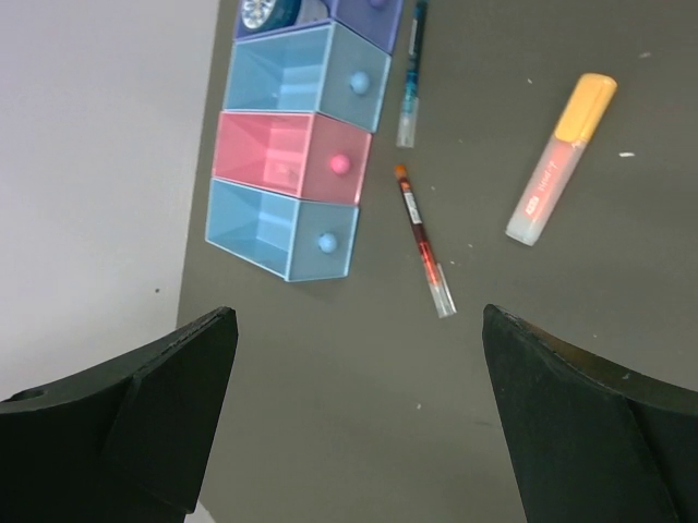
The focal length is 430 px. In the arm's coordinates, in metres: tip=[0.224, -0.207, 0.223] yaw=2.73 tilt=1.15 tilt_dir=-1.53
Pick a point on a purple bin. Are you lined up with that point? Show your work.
Purple bin: at (374, 19)
Going straight down, the gripper lands at: (566, 308)
Error right in the image ≈ -0.134 m
Error up in the image ≈ 0.257 m
Image right, in the arm's axes = (cos(yaw), sin(yaw)) = (cos(2.73), sin(2.73)) = (-0.916, 0.400)
Image up, in the arm's axes = (-sin(yaw), cos(yaw)) = (-0.400, -0.916)
Move = error right * image right + error up * image up = -0.134 * (-0.916, 0.400) + 0.257 * (-0.400, -0.916) = (0.020, -0.289) m
Goal = tip + move = (0.224, -0.207) + (0.020, -0.289) = (0.244, -0.496) m
Distance to move = sqrt(0.020^2 + (-0.289)^2) = 0.290 m
Lined up (within 0.02 m)? 0.290 >= 0.02, so no
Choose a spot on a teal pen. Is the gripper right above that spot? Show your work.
Teal pen: at (410, 102)
Going straight down, the gripper lands at: (566, 308)
Error right in the image ≈ -0.118 m
Error up in the image ≈ 0.182 m
Image right, in the arm's axes = (cos(yaw), sin(yaw)) = (cos(2.73), sin(2.73)) = (-0.916, 0.400)
Image up, in the arm's axes = (-sin(yaw), cos(yaw)) = (-0.400, -0.916)
Move = error right * image right + error up * image up = -0.118 * (-0.916, 0.400) + 0.182 * (-0.400, -0.916) = (0.035, -0.214) m
Goal = tip + move = (0.224, -0.207) + (0.035, -0.214) = (0.259, -0.421) m
Distance to move = sqrt(0.035^2 + (-0.214)^2) = 0.217 m
Lined up (within 0.02 m)? 0.217 >= 0.02, so no
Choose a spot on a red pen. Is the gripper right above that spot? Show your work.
Red pen: at (444, 304)
Going straight down, the gripper lands at: (566, 308)
Error right in the image ≈ -0.094 m
Error up in the image ≈ 0.003 m
Image right, in the arm's axes = (cos(yaw), sin(yaw)) = (cos(2.73), sin(2.73)) = (-0.916, 0.400)
Image up, in the arm's axes = (-sin(yaw), cos(yaw)) = (-0.400, -0.916)
Move = error right * image right + error up * image up = -0.094 * (-0.916, 0.400) + 0.003 * (-0.400, -0.916) = (0.085, -0.040) m
Goal = tip + move = (0.224, -0.207) + (0.085, -0.040) = (0.309, -0.247) m
Distance to move = sqrt(0.085^2 + (-0.040)^2) = 0.094 m
Lined up (within 0.02 m)? 0.094 >= 0.02, so no
